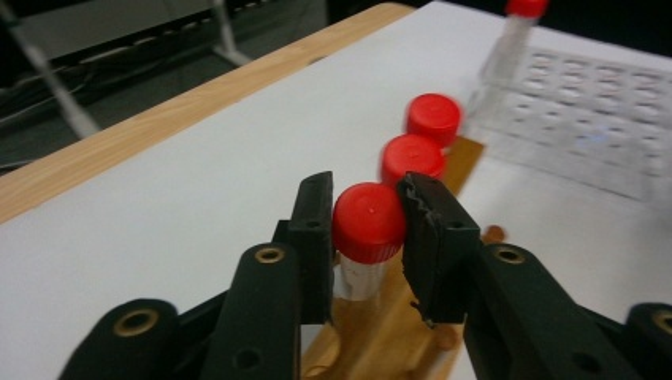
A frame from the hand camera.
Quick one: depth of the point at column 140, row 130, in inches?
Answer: The point at column 140, row 130 sits about 14.7 inches away.
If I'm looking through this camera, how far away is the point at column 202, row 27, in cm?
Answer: About 204.1 centimetres from the camera.
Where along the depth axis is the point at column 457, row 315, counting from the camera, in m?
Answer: 0.078 metres or so.
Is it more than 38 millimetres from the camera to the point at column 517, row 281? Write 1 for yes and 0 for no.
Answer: 1
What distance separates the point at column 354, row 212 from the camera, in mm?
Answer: Approximately 87 millimetres.
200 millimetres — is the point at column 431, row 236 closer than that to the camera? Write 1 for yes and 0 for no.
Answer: 1
